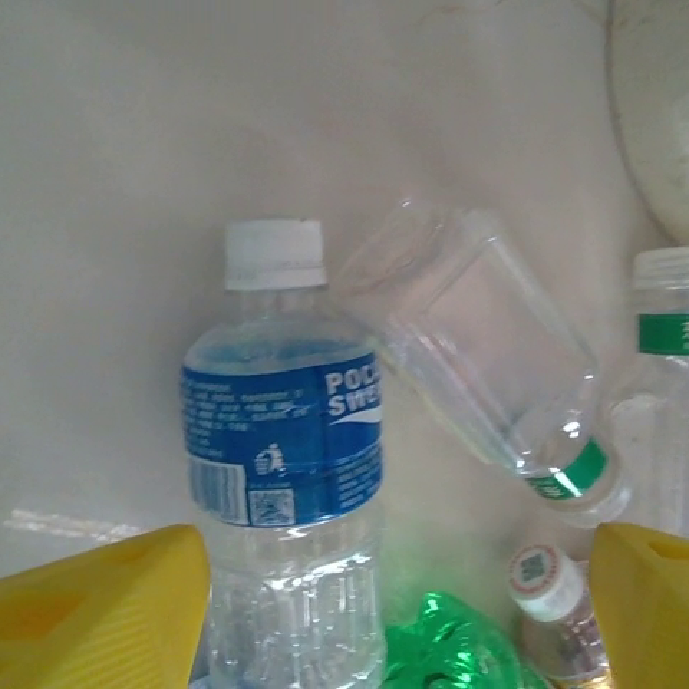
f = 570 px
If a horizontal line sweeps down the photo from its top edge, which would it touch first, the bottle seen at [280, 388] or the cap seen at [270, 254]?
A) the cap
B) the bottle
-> A
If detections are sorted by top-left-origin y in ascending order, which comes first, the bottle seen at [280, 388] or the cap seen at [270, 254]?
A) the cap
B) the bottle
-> A
